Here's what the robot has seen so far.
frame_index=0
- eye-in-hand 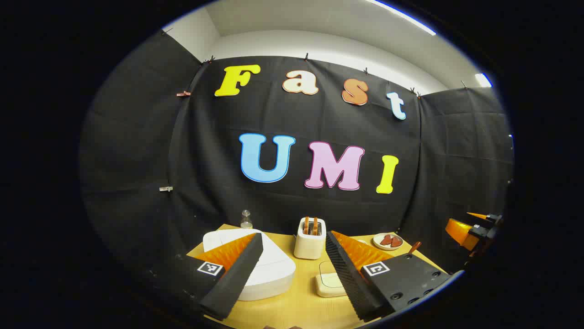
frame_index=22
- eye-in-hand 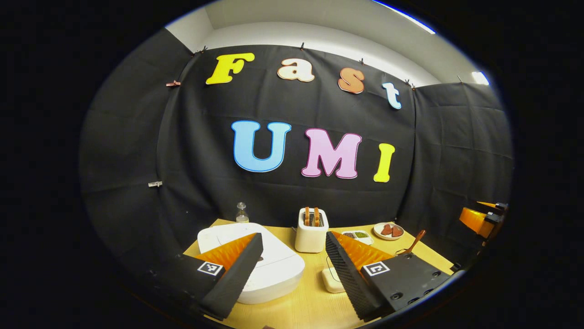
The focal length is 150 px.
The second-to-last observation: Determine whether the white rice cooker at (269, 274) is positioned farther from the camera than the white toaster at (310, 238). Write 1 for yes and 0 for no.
0

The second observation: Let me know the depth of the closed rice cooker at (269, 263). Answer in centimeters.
27.0 cm from the camera.

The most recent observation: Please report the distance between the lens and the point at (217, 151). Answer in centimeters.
It's roughly 75.6 cm from the lens.

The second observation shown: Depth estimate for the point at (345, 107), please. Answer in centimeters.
Close to 80.3 cm.

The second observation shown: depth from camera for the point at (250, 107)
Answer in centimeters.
About 76.0 cm.

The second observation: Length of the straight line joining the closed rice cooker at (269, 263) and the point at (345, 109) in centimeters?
Estimated: 92.5 cm.

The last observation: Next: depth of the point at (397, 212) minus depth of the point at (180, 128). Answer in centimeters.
By about 18.7 cm.

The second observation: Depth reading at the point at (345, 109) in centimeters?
Maybe 80.3 cm.

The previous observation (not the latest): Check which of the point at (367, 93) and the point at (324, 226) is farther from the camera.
the point at (367, 93)

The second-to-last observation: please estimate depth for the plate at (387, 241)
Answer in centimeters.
60.5 cm.

